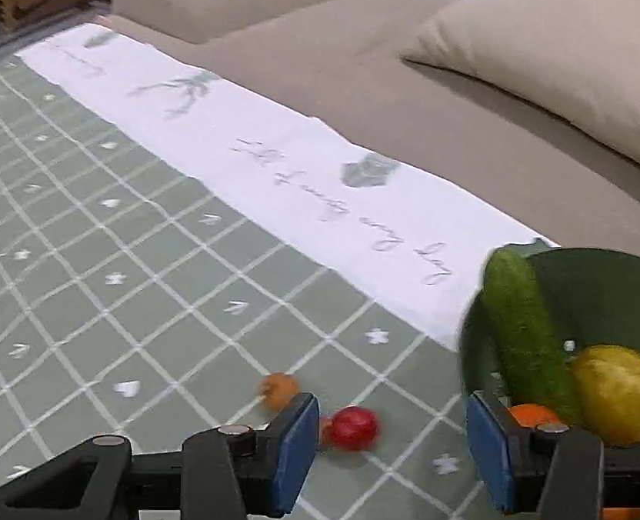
Prompt: please estimate depth for point x=568, y=222
No need to be exact. Spell it out.
Response: Nineteen inches

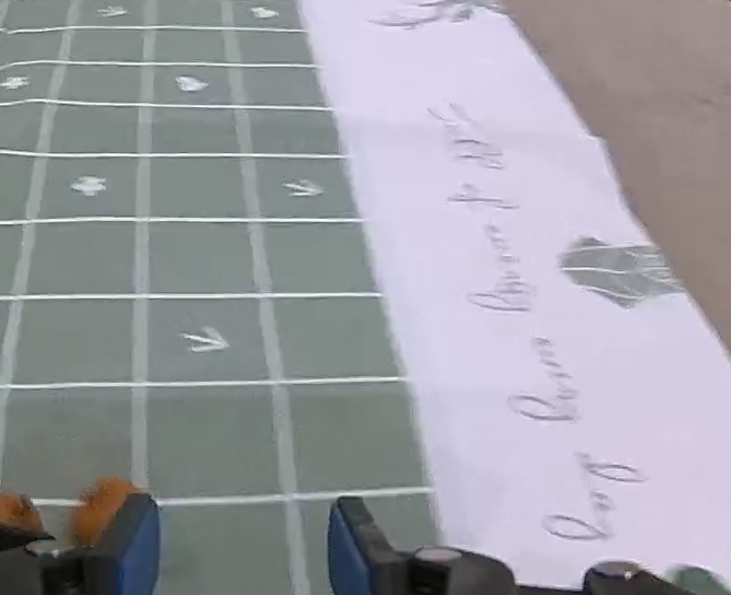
Prompt: please estimate depth for point x=323, y=434
No need to be exact. Spell it out.
Response: Eleven inches

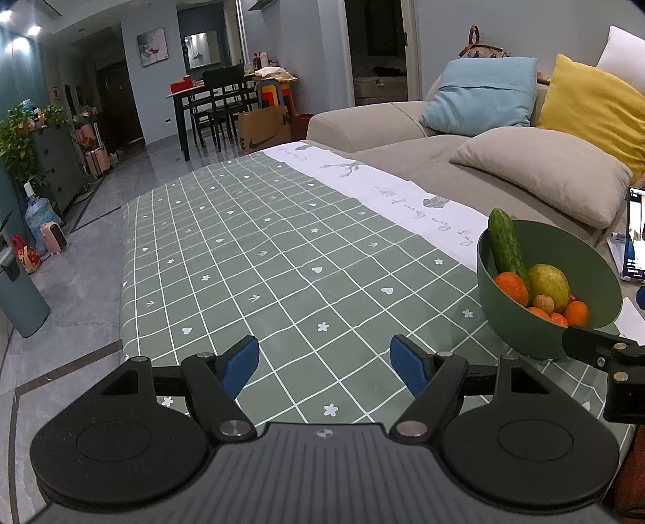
Prompt: please estimate depth for point x=192, y=125
No need to be exact. Spell it out.
Response: One hundred thirty-five inches

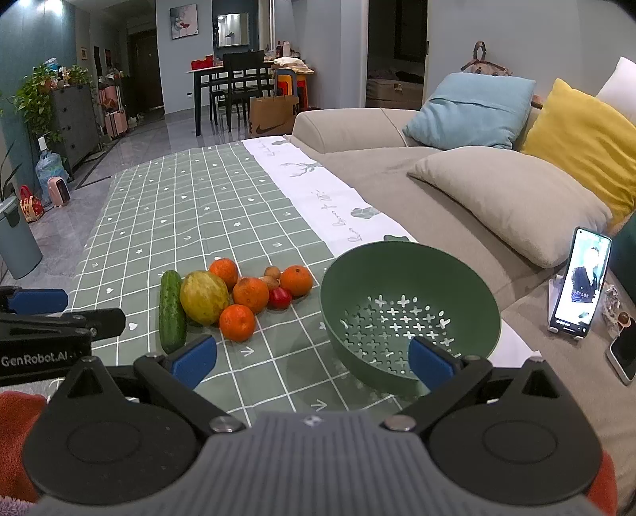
Prompt: please estimate depth for point x=264, y=67
No need to be exact. Spell it out.
Response: Ninety-seven inches

